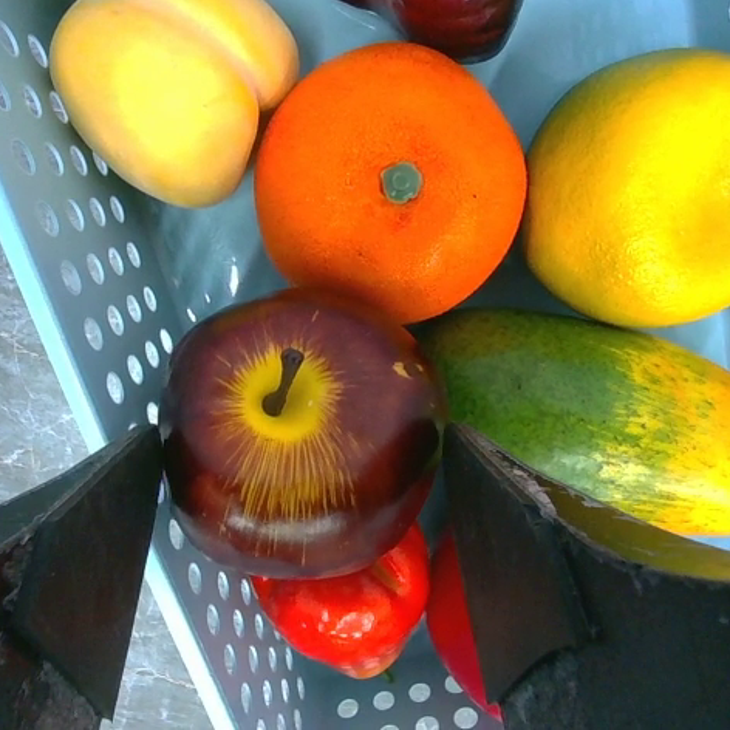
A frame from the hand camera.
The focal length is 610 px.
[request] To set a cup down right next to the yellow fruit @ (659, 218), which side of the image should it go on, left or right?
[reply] right
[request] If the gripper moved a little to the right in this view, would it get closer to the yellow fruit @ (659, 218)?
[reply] yes
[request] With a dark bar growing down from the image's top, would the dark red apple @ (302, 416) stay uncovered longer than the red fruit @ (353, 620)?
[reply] no
